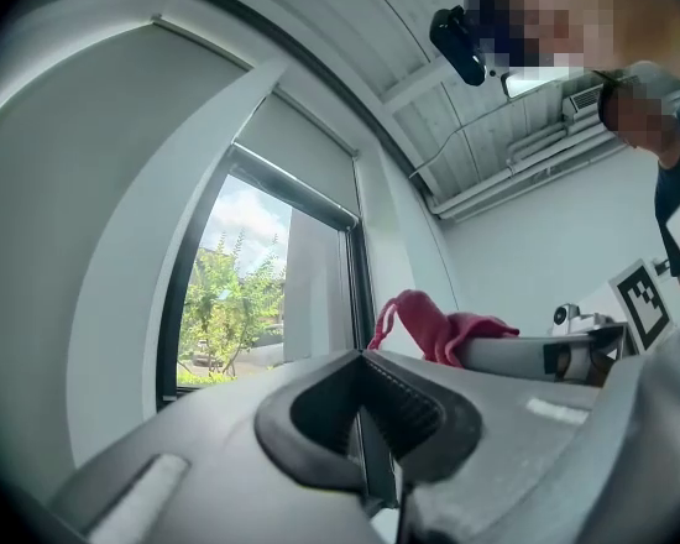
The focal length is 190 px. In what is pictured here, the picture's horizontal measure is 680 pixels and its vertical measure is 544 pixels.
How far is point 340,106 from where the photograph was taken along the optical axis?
3.180 feet

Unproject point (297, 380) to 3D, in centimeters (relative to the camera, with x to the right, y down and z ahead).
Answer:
(-1.9, 4.7, 7.6)

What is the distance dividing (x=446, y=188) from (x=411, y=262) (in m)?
1.90

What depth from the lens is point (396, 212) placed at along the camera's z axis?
90.1 centimetres

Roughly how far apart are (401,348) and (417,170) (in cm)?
159.8

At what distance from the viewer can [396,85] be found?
0.97m

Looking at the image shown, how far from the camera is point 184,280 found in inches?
15.96

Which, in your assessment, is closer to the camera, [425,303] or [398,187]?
[425,303]

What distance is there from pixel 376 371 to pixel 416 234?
3.551 feet

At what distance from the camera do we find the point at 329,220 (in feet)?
3.19

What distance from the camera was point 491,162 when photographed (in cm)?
157.5

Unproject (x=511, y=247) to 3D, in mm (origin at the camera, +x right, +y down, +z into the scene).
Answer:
(1789, -223, 1490)

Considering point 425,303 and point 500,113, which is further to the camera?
point 500,113

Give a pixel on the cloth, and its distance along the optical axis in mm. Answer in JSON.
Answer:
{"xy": [437, 325], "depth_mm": 123}

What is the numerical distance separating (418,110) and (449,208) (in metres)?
1.12

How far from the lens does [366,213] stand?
1.06 meters

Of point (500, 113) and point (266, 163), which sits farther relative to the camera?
point (500, 113)

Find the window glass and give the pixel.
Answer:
(239, 292)

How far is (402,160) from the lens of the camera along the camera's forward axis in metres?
1.47
